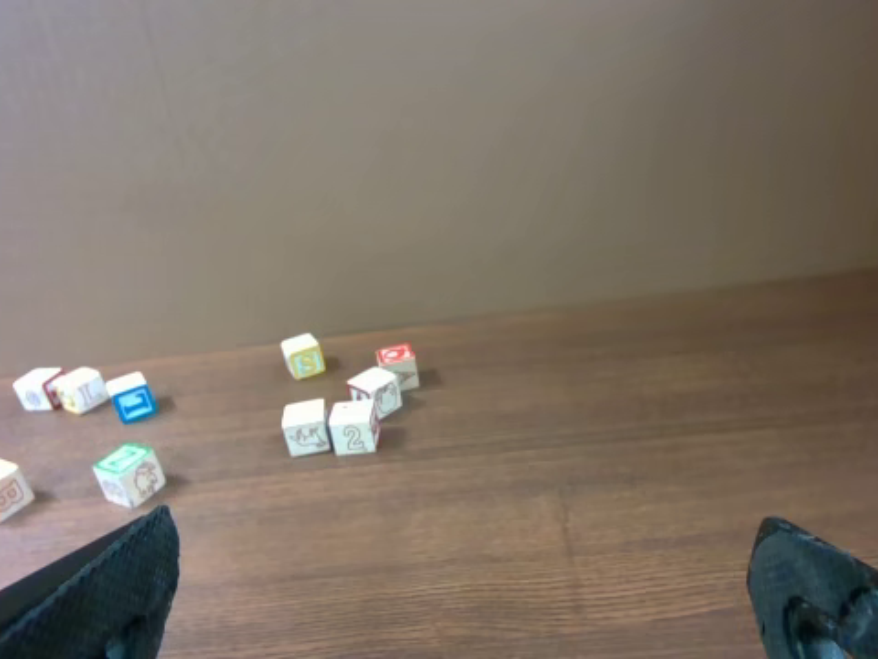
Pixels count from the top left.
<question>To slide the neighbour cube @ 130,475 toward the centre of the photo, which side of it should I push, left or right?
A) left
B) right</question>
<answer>A</answer>
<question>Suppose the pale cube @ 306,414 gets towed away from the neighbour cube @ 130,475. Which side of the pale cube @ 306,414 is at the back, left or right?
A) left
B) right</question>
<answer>A</answer>
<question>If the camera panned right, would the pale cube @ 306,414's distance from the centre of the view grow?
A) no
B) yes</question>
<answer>B</answer>
